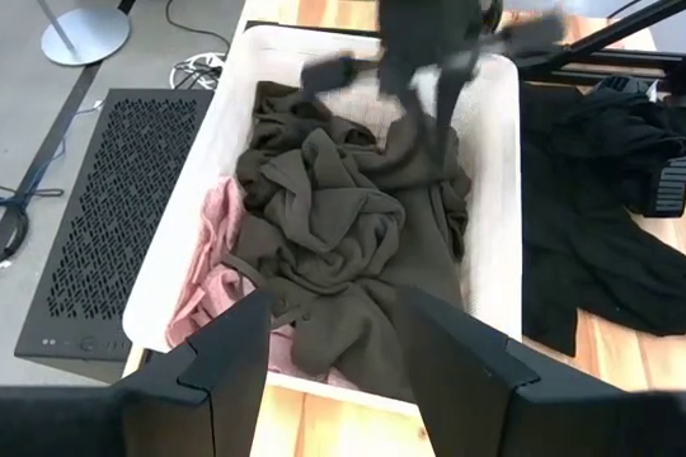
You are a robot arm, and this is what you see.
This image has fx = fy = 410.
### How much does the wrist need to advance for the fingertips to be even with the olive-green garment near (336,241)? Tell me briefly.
Close to 28.5 cm.

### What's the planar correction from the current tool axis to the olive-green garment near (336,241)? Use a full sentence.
It's 2.2 cm right and 9.3 cm down in the gripper's frame.

